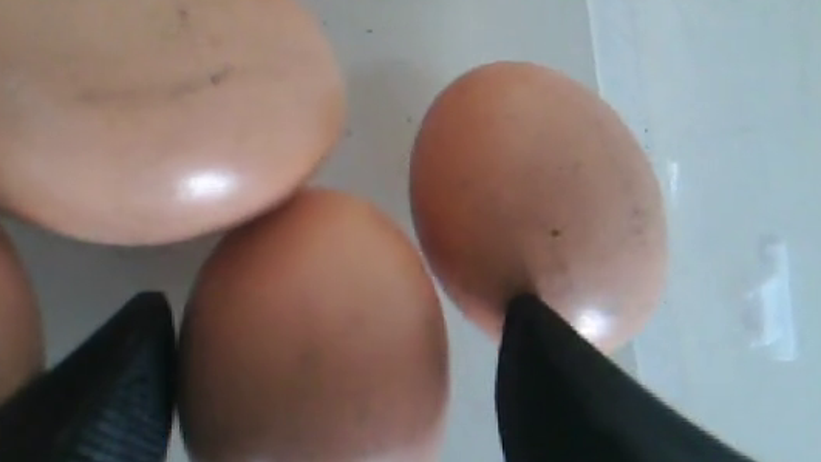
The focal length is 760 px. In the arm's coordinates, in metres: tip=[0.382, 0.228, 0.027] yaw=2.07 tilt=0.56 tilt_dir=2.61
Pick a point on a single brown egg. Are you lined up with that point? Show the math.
Single brown egg: pixel (313, 365)
Where the gripper would land: (341, 346)
Gap right in the image ≈ -0.011 m
Gap up in the image ≈ 0.003 m
Image right, in the arm's axes = (cos(yaw), sin(yaw)) = (cos(2.07), sin(2.07)) = (-0.479, 0.878)
Image up, in the arm's axes = (-sin(yaw), cos(yaw)) = (-0.878, -0.479)
Move = gap right × image right + gap up × image up = -0.011 × (-0.479, 0.878) + 0.003 × (-0.878, -0.479) = (0.003, -0.011) m
Goal = tip + move = (0.382, 0.228) + (0.003, -0.011) = (0.385, 0.217) m
Distance to move = √(0.003² + (-0.011)²) = 0.011 m
Lined up (within 0.02 m)? 0.011 < 0.02, so yes
